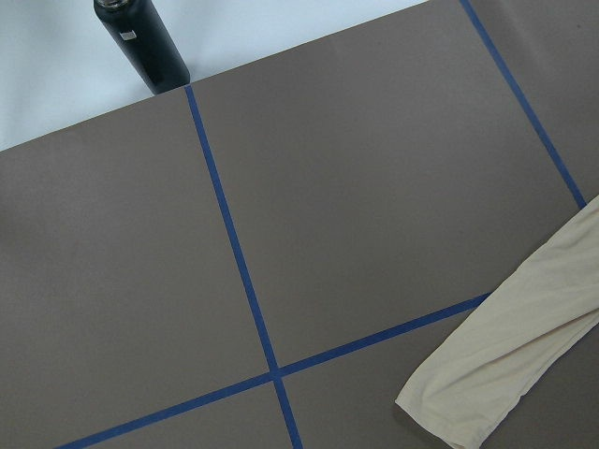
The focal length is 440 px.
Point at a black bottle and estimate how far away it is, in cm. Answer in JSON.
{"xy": [134, 23], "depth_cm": 55.3}
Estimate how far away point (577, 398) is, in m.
0.45
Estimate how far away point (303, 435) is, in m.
0.46
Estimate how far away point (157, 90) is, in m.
0.68
